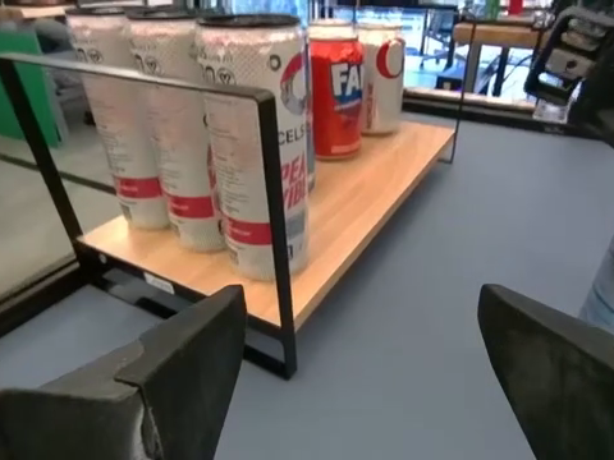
1. Tell me how far into the scene the spot at (78, 138) sits, measured from the camera. [millimeters]
3097
2. Tell me how far into the scene the spot at (413, 180) sits, measured from the camera. [millimeters]
418
3. Tell me how far into the scene the spot at (321, 367) sits, measured from the camera. [millimeters]
289
4. Tell me how far into the scene the spot at (85, 203) sits, measured from the camera. [millimeters]
2225
5. Tell me how far into the scene the spot at (267, 93) sits, measured from the camera. [millimeters]
177
6. Tell me how far into the scene the spot at (320, 312) sits, measured from the camera. [millimeters]
337
7. How far is the spot at (330, 386) from where the picture was taken? [millimeters]
275
8. How far apart are the spot at (78, 138) and the spot at (330, 386) in real space, point to point? [millimeters]
3378
